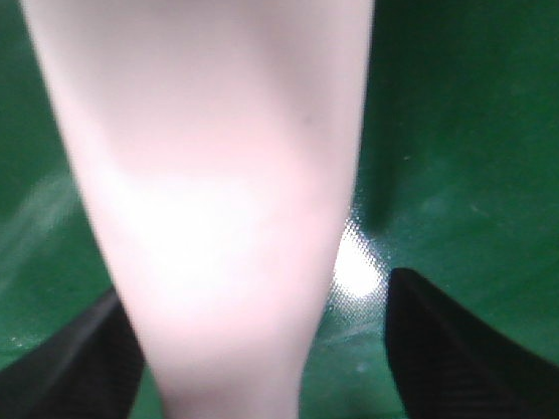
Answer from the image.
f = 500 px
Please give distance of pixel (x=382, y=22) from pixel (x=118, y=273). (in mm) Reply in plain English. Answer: Pixel (x=382, y=22) and pixel (x=118, y=273) sit about 77 mm from each other.
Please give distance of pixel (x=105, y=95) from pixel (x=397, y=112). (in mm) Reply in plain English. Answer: Pixel (x=105, y=95) and pixel (x=397, y=112) sit about 77 mm from each other.
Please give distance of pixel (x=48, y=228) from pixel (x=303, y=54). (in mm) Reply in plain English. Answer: Pixel (x=48, y=228) and pixel (x=303, y=54) sit about 110 mm from each other.
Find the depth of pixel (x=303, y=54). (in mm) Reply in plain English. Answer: The picture puts pixel (x=303, y=54) at a depth of 70 mm.
